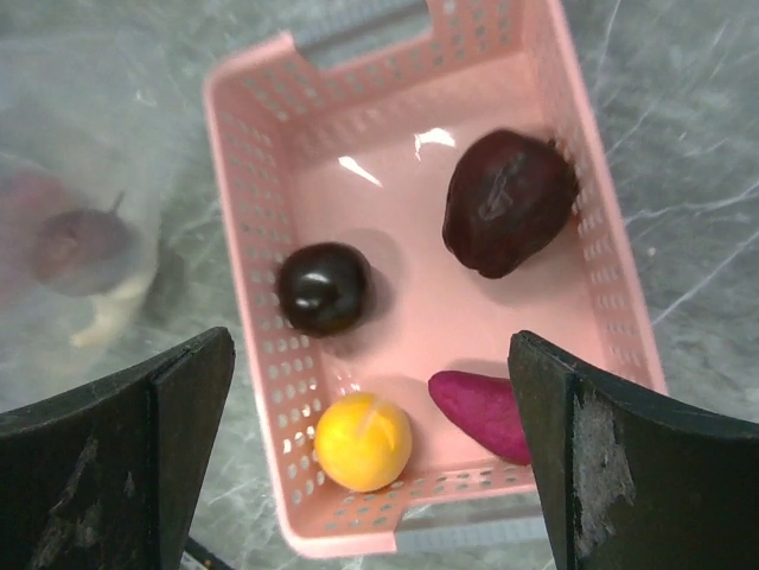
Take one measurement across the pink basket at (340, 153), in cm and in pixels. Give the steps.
Actual size: about 21.1 cm
Opposite edges: (240, 310), (625, 235)
Size in the image = sqrt((625 - 240)^2 + (310 - 235)^2) = 392 px
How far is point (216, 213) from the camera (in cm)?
37.7
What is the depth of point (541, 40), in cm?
26.7
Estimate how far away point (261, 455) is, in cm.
35.5
